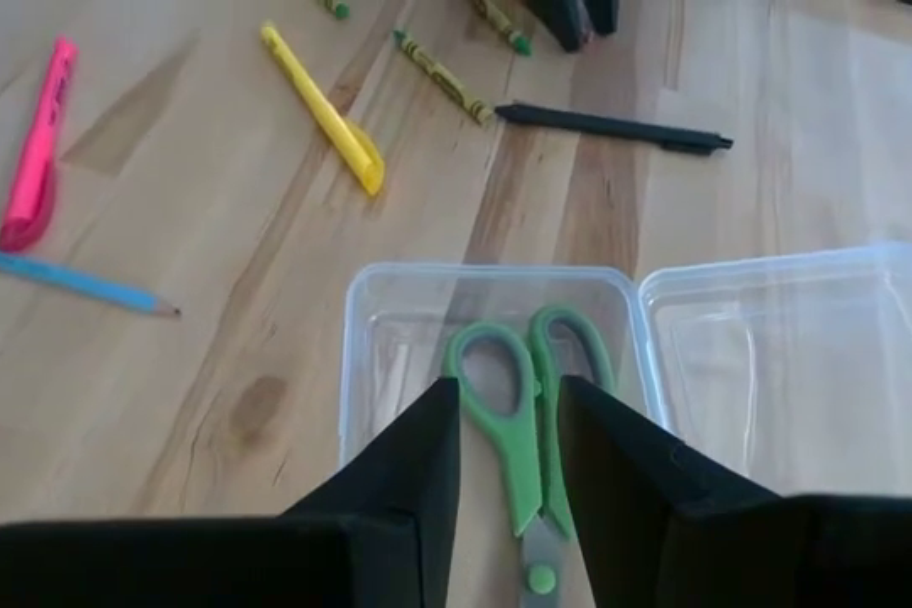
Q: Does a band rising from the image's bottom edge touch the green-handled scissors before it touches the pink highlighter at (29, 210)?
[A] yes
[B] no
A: A
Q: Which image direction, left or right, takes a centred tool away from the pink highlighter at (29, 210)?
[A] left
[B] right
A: B
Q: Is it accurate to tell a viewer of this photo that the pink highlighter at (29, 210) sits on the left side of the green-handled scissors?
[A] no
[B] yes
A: B
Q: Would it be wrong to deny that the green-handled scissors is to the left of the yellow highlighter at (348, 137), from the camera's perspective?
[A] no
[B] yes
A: A
